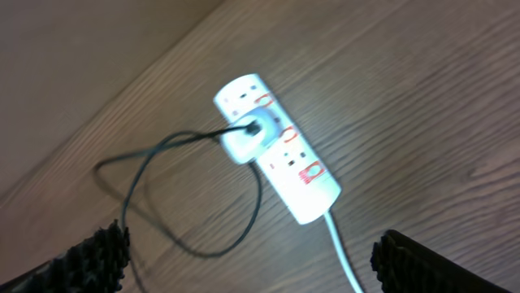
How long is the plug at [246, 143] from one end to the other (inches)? 2.8 inches
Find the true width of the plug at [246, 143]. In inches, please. 2.0 inches
